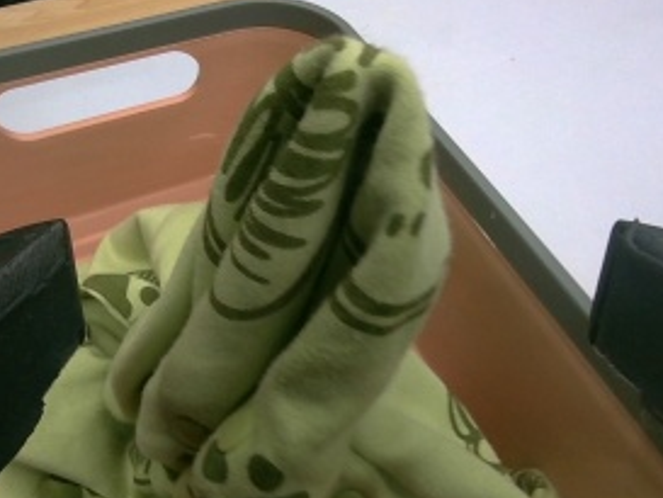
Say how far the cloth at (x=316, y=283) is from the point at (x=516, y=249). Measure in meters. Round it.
approx. 0.09 m
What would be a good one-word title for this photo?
Laundry
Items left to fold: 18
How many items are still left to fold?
There are 18 items left to fold.
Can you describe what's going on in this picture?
A green fabric with dark green markings is bunched up into a peak inside an orange plastic bin with a grey rim. Two dark gripper fingers show at the left and right edges, on either side of the fabric. Outside the bin there is a pale surface, with a bit of wood-coloured surface at the top left.
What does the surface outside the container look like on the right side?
It is a plain, pale, whitish surface.
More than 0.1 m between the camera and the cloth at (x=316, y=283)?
no
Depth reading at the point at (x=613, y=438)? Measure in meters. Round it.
approx. 0.14 m
